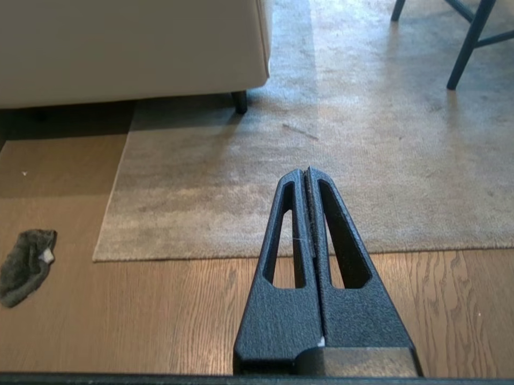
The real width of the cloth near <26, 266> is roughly 10.8 cm.
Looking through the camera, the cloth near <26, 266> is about 80.5 cm away.
